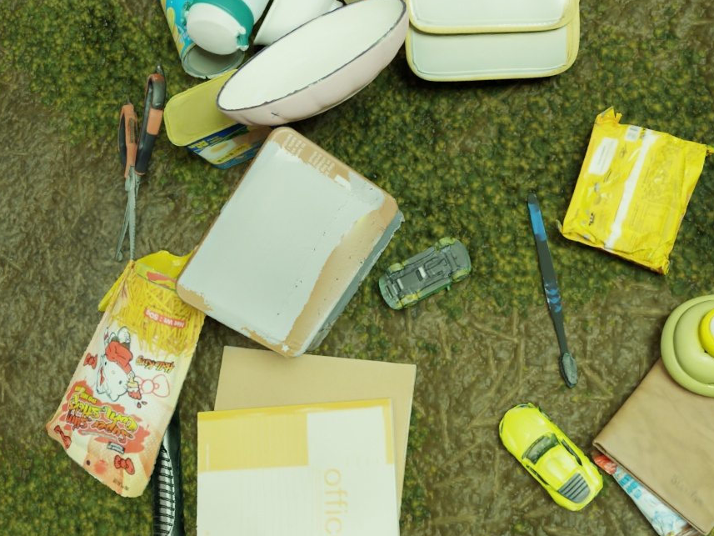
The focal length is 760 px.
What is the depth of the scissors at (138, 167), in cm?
81.0
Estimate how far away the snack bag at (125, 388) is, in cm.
75.1
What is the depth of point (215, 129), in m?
0.768
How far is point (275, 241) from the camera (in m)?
0.630
